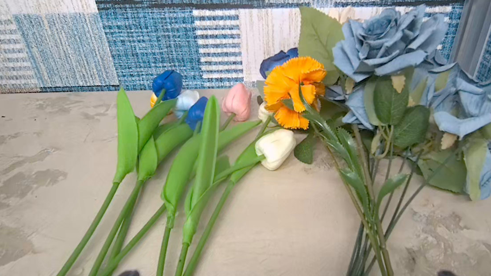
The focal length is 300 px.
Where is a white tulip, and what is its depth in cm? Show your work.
Location: (275, 146)
Opposite edges: (263, 155), (295, 141)
Span in the image = sqrt((295 - 263)^2 + (155 - 141)^2) = 35 px
True span ≈ 3.6 cm
Distance = focal length * true span / span in the image = 300 * 3.6 / 35 = 30.9 cm
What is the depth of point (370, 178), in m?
0.26
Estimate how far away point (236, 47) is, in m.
0.48
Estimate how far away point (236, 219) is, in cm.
26.8
